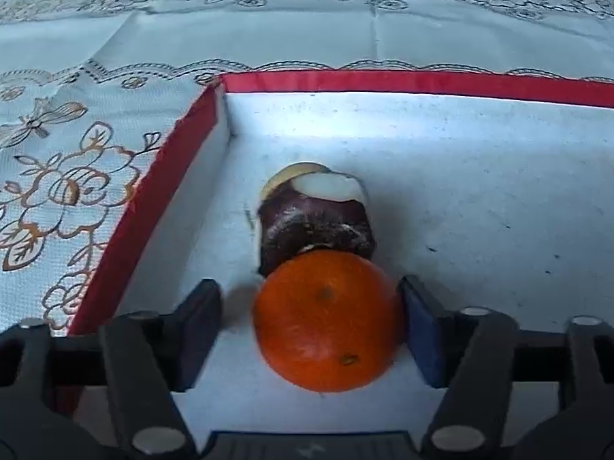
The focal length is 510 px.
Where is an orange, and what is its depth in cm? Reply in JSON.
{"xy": [328, 312], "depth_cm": 13.3}
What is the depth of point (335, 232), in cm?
15.6
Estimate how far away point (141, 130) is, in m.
0.269
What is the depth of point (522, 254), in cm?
18.5
